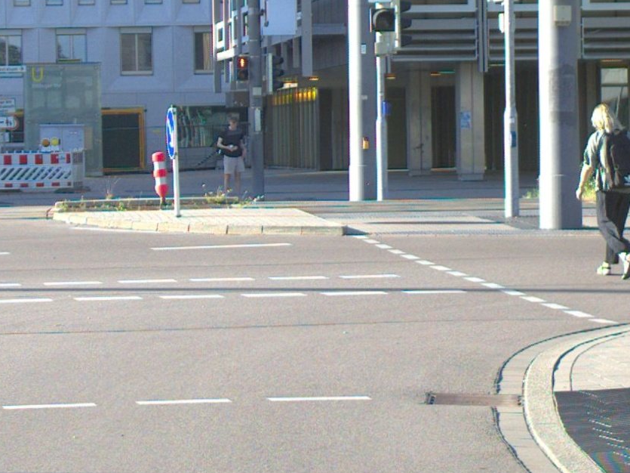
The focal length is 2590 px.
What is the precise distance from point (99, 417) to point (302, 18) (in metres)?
54.3

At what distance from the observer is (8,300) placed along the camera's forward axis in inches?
808

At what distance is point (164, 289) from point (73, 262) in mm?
3291

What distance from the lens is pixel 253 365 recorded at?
606 inches

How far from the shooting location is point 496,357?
16088 millimetres

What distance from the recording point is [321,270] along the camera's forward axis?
2401 cm

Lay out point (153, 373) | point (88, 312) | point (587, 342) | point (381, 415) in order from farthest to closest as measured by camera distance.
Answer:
point (88, 312) > point (587, 342) > point (153, 373) > point (381, 415)

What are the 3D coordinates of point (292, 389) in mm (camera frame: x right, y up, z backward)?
(-124, -827, -14136)

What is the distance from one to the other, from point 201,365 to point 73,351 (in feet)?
4.25

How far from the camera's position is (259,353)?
1629 centimetres

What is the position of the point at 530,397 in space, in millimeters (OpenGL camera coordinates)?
(1152, -853, -13873)

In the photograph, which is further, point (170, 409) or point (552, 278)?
point (552, 278)

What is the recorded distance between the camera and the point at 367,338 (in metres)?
17.3

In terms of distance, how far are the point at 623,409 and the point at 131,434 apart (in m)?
2.58

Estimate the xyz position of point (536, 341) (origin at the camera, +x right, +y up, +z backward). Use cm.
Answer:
(146, -69, -1711)

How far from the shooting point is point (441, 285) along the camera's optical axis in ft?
72.6

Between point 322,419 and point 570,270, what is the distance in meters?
11.2

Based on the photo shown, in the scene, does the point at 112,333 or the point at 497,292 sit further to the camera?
the point at 497,292

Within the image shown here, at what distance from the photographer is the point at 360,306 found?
19.9 meters

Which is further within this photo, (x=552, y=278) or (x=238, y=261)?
(x=238, y=261)

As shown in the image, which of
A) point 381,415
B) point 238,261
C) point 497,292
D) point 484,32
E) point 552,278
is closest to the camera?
point 381,415

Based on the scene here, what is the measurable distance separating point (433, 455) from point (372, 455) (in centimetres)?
27

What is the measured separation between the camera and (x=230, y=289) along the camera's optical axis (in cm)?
2179
